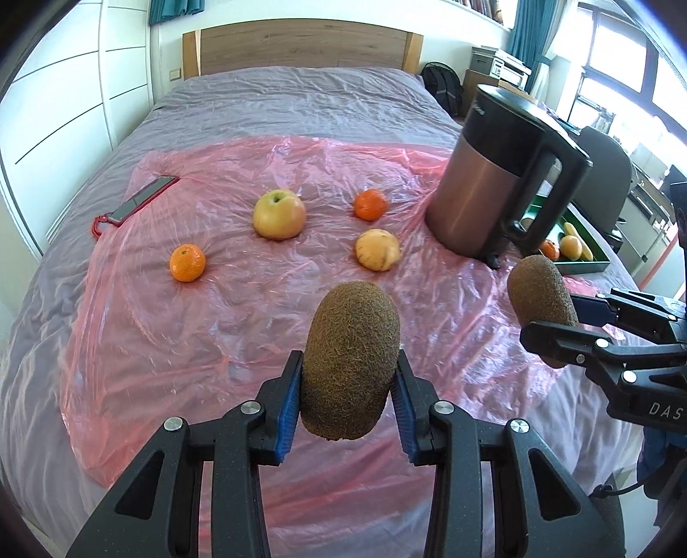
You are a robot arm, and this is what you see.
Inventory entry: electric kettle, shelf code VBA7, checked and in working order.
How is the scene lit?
Bright daylight from a window
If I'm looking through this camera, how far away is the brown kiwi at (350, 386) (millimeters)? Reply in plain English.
92mm.
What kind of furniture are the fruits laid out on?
They are laid out on a bed with a grey cover and a plastic sheet over it.
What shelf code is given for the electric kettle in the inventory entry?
The shelf code given is VBA7.
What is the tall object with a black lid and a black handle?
It is an electric kettle or jug.
